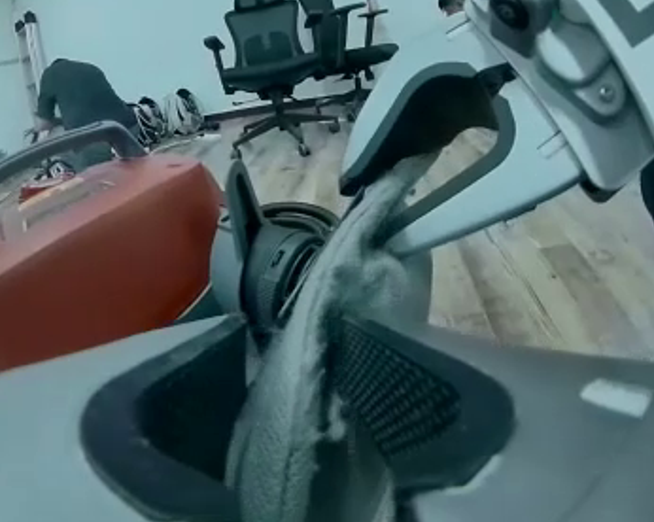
[INFO] the spot at (x=225, y=36) depth: 1.91 meters
[INFO] distance from camera to the spot at (x=174, y=84): 2.19 meters
[INFO] Distance (the spot at (x=320, y=69), the spot at (x=258, y=80)): 0.41 meters
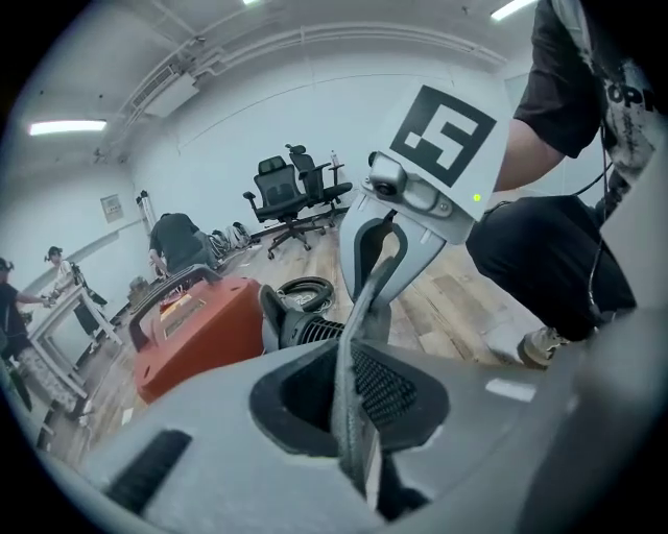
[INFO] the spot at (x=292, y=195) depth: 1.75 meters
[INFO] distance from camera to the bag seen at (x=359, y=312): 0.15 meters
[INFO] Distance (the bag seen at (x=359, y=312), the spot at (x=420, y=179)): 0.13 meters
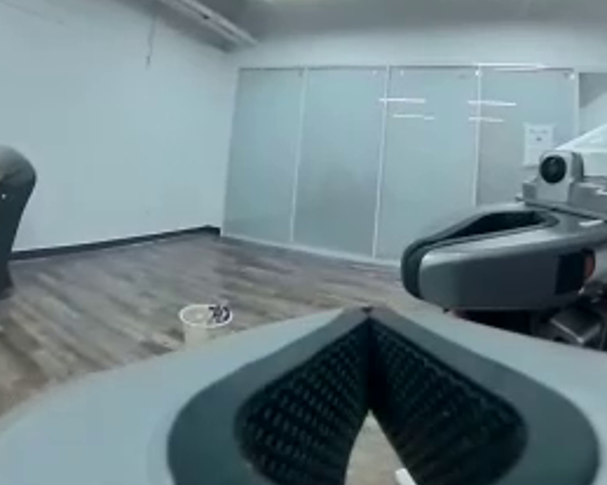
[INFO] the spot at (x=169, y=45) depth: 3.79 meters
[INFO] distance from camera to the spot at (x=287, y=303): 2.98 meters
[INFO] Distance (the spot at (x=369, y=41), the spot at (x=584, y=36)): 2.63 meters
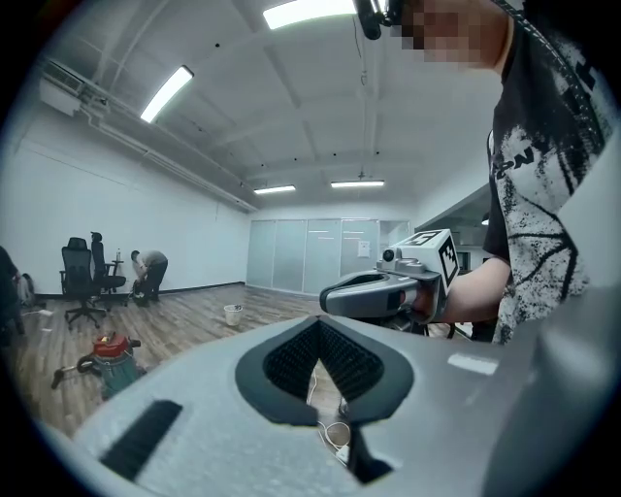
[INFO] the spot at (x=182, y=203) depth: 2.86 meters
[INFO] distance from camera to the spot at (x=307, y=194): 4.79 meters
[INFO] Distance (the spot at (x=244, y=261), the spot at (x=182, y=203)): 2.88 meters
